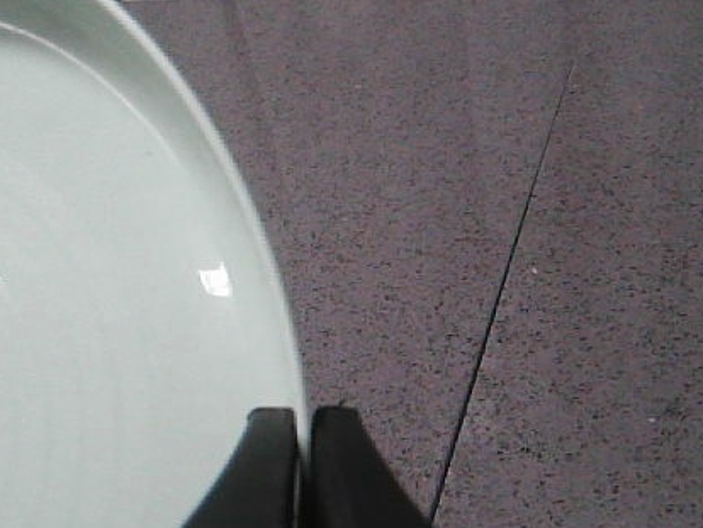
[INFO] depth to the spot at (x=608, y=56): 62 cm
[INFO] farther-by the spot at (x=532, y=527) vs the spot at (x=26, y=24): 18 cm
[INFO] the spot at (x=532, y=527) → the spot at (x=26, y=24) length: 26 cm
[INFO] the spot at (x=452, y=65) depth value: 65 cm
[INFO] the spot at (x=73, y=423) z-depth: 14 cm
